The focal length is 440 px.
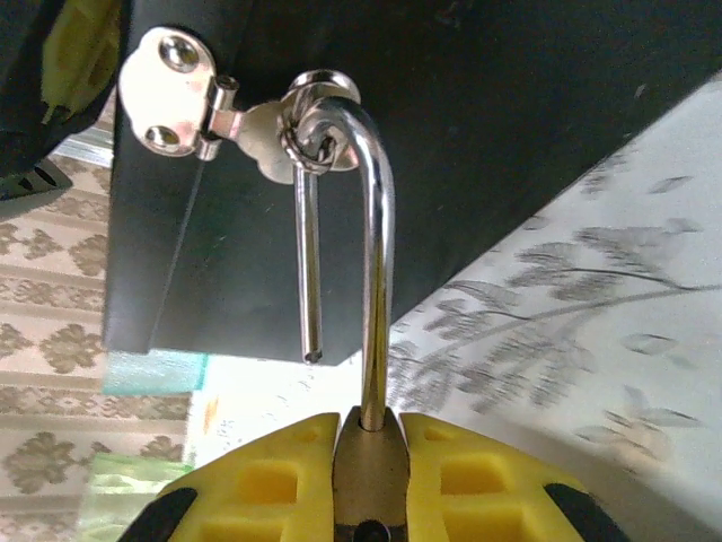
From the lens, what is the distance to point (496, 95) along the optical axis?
7.4 cm

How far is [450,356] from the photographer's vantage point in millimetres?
119

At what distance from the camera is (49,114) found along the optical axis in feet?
0.241

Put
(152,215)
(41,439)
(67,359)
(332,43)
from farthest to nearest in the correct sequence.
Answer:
(67,359) → (41,439) → (152,215) → (332,43)

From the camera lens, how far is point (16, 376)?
0.553m

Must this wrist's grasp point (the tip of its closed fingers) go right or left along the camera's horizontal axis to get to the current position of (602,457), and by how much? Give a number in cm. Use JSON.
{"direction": "right", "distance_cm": 4.1}

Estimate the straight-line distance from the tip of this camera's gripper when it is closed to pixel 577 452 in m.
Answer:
0.040

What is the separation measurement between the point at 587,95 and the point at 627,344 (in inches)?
1.72

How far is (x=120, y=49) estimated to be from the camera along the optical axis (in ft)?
0.210

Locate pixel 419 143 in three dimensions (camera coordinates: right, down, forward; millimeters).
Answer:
(10, -24, 82)

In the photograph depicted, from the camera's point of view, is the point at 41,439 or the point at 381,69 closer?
the point at 381,69

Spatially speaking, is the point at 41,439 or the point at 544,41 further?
the point at 41,439

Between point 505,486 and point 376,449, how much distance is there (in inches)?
0.86

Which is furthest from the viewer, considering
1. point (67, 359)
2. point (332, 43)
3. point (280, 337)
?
point (67, 359)

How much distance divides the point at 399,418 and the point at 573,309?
1.61 inches

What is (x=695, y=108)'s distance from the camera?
0.242 ft

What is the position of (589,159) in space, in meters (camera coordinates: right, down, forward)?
(0.045, -0.022, 0.088)

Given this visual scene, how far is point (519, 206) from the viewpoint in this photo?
0.325ft

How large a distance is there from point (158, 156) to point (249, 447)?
53mm

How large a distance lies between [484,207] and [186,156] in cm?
6.2

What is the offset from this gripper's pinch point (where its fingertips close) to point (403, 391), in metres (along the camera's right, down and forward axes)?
(0.011, 0.002, 0.043)

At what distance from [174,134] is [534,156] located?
6.6cm

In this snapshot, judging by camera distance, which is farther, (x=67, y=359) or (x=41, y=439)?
(x=67, y=359)

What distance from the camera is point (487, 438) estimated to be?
77 mm

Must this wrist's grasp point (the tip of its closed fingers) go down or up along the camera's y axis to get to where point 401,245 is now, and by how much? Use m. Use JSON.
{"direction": "up", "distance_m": 0.042}

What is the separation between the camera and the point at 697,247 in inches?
2.72

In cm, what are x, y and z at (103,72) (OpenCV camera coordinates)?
(-5.0, -3.8, 8.4)
